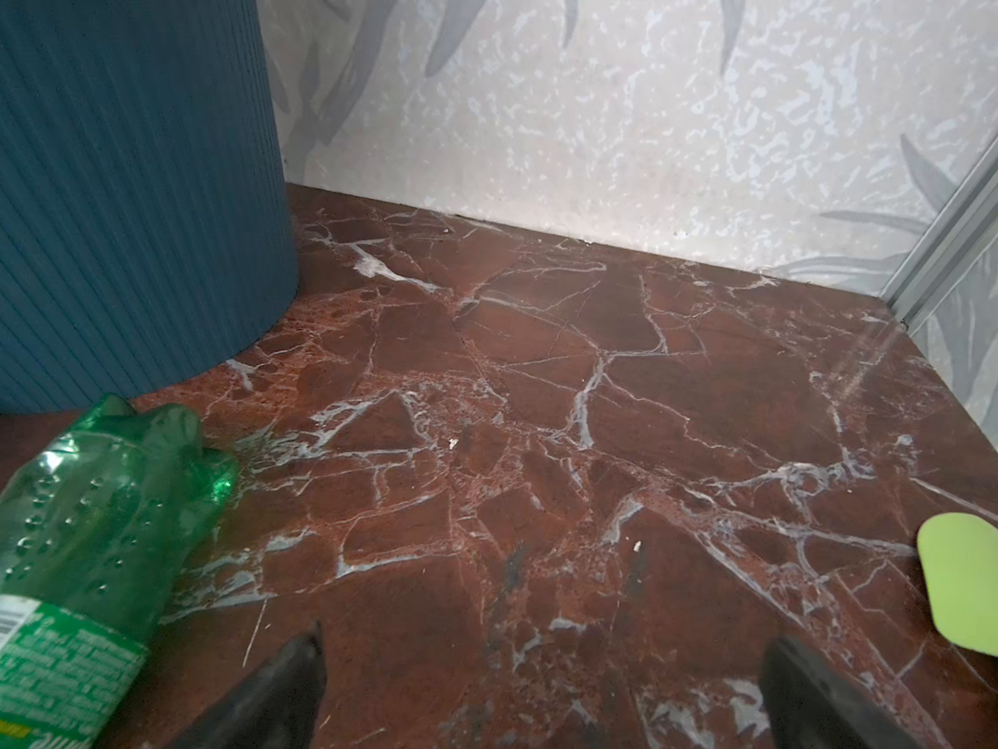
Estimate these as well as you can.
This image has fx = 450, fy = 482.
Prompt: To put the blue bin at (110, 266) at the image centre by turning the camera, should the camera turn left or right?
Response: Left.

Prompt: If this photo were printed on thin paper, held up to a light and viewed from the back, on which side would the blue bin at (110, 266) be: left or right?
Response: Right.

